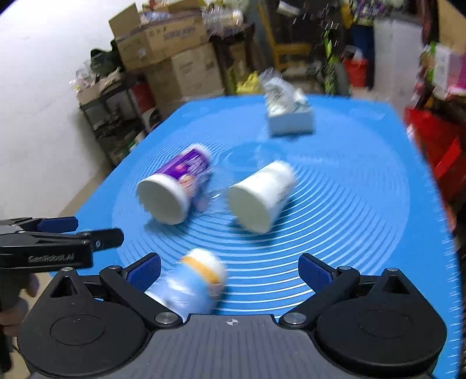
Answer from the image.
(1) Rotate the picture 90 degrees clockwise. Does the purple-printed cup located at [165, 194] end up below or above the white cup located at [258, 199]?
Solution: above
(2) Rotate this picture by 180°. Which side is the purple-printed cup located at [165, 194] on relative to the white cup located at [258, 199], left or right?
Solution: right
